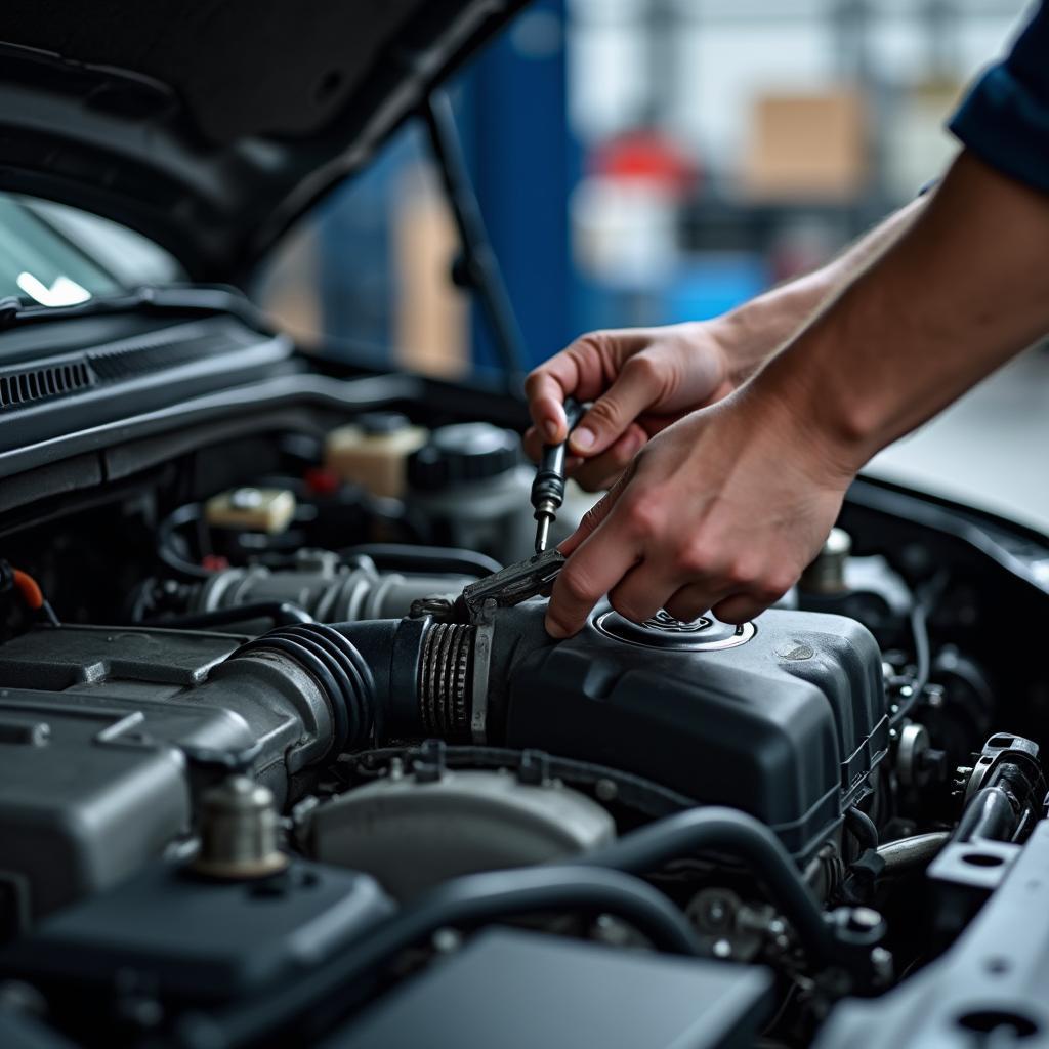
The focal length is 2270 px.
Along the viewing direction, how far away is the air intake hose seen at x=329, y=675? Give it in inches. 59.5 in
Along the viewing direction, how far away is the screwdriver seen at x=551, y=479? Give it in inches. 65.3 in
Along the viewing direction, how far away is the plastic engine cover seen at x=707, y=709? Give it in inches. 55.6 in
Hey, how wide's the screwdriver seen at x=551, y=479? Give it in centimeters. 2.0 cm
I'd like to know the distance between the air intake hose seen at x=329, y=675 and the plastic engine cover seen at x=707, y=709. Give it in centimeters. 26.3 cm
